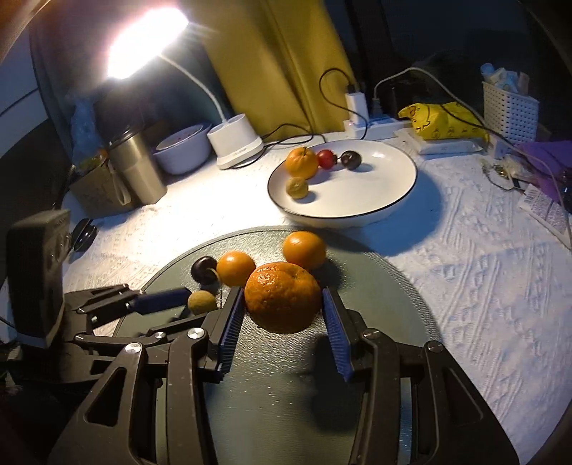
(1) Now find how far the point at 426,165 is from the point at 279,413. I need it in centimetres.
Solution: Estimated: 32.7 centimetres.
(2) The point at 279,413 vs the point at 115,208: is the first one nearer the camera? (yes/no)
Solution: Yes
(3) is the point at 335,253 closer than 42 centimetres to the camera
(yes/no)
Solution: Yes
(4) how far away is the point at 401,299 from the camera in this shot
I need it in centimetres.
Solution: Estimated at 14.2 centimetres.
